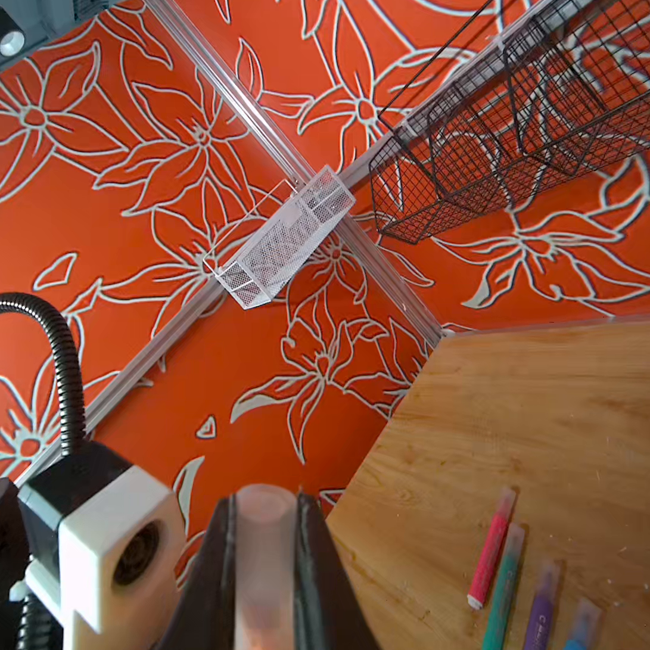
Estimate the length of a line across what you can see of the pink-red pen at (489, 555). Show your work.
True size ≈ 13.7 cm
Endpoints: (472, 608), (512, 489)
Size in pixels = √((512 - 472)² + (608 - 489)²) = 126 px
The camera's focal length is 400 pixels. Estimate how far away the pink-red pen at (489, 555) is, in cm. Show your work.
Distance = focal length × true size / size in pixels = 400 × 13.7 / 126 = 43.5 cm
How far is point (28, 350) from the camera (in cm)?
65.0
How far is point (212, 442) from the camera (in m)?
0.727
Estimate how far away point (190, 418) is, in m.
0.721
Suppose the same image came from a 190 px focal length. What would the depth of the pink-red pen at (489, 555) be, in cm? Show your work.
Distance = focal length × true size / size in pixels = 190 × 13.7 / 126 = 20.7 cm
